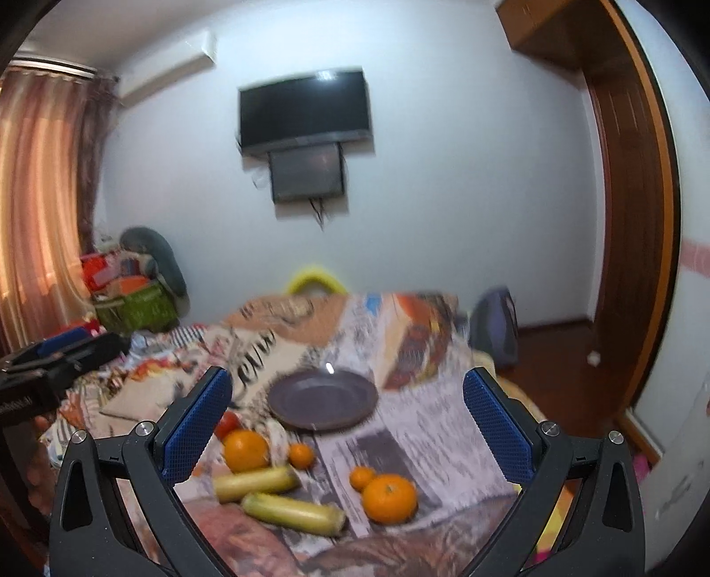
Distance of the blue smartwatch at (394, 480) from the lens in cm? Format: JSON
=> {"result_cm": null}
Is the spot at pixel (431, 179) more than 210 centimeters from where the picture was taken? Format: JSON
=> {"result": false}
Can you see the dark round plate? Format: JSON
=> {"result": true}
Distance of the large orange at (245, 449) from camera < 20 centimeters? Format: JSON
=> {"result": false}
